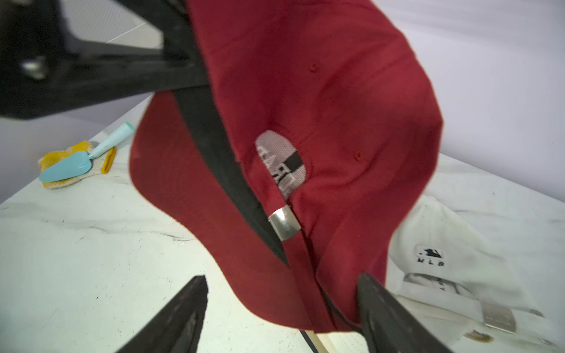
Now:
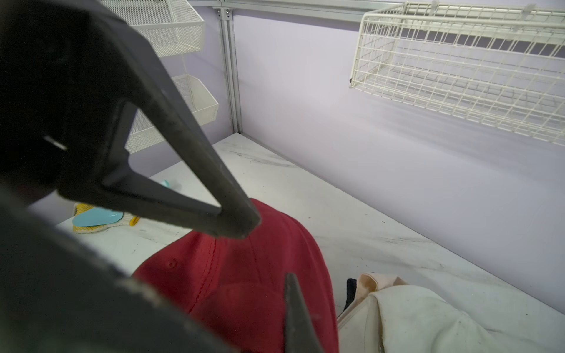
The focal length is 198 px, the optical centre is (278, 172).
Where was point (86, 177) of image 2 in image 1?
moved
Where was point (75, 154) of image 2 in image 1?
moved
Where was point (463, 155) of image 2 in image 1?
[452, 31]
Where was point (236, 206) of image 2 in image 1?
moved
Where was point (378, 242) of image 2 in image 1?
hidden
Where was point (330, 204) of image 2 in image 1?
hidden
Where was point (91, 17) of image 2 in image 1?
moved
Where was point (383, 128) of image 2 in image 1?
hidden
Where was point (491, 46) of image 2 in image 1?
out of view
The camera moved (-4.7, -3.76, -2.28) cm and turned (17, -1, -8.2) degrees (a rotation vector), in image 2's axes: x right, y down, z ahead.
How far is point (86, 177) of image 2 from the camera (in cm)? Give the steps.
In image 1: it moved, so can't triangulate
Depth by eye ≈ 7.6 cm
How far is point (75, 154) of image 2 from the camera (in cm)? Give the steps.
In image 1: it moved, so can't triangulate
Depth by eye ≈ 7.2 cm
